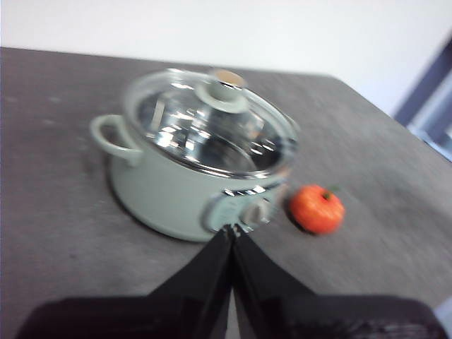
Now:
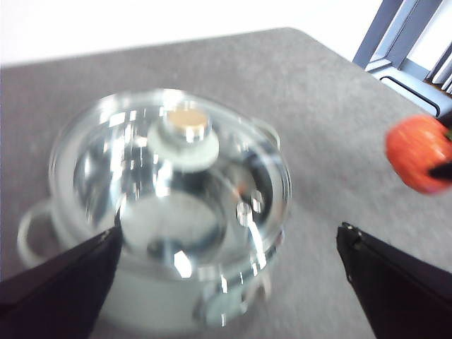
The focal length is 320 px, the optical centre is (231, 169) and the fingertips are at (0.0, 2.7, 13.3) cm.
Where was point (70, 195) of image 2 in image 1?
[134, 111]
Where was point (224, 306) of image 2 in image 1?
[226, 214]
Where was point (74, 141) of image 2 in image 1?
[144, 85]
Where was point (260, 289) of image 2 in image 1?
[257, 209]
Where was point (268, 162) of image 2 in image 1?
[282, 136]
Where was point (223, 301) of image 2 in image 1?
[227, 207]
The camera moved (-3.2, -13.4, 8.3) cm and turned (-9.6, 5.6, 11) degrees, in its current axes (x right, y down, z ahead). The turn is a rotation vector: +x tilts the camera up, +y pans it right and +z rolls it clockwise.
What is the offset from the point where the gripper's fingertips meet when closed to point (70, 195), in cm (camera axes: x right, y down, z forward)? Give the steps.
Match in image 1: (134, 111)
Lens distortion: small
Corrected for the turn = (134, 111) rotated by (9.6, -5.6, -11) degrees = (78, 75)
Parallax in y = 75 - 195 = -120 px
Pixels from centre = 75 - 169 = -94 px
Depth = (focal length * move down - pixels from centre * move ahead) / parallax = (320 * (-13.4) - (-94) * 8.3) / (-120) = (-4288 - (-780.2)) / (-120) = -3507.8 / (-120) = 29.2 cm
Right of the camera ≈ -14.5 cm
Down from the camera ≈ 2.3 cm
Offset = (right, down, depth) - fingertips = (-14.5, 2.3, 29.2) - (0.0, 2.7, 13.3) = (-14.5, -0.4, 15.9) cm
Between the fingers? no
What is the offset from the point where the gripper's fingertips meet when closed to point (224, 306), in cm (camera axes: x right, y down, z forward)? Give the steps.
Match in image 1: (226, 214)
Lens distortion: small
Corrected for the turn = (226, 214) rotated by (9.6, -5.6, -11) degrees = (198, 164)
Parallax in y = 164 - 306 = -142 px
Pixels from centre = 164 - 169 = -5 px
Depth = (focal length * move down - pixels from centre * move ahead) / parallax = (320 * (-13.4) - (-5) * 8.3) / (-142) = (-4288 - (-41.5)) / (-142) = -4246.5 / (-142) = 29.9 cm
Right of the camera = (x - centre x) * depth / focal length = (224 - 231) * 29.9 / 320 = -0.7 cm
Down from the camera = (y - centre y) * depth / focal length = (306 - 169) * 29.9 / 320 = 12.8 cm
Offset = (right, down, depth) - fingertips = (-0.7, 12.8, 29.9) - (0.0, 2.7, 13.3) = (-0.7, 10.1, 16.6) cm
Between the fingers? no
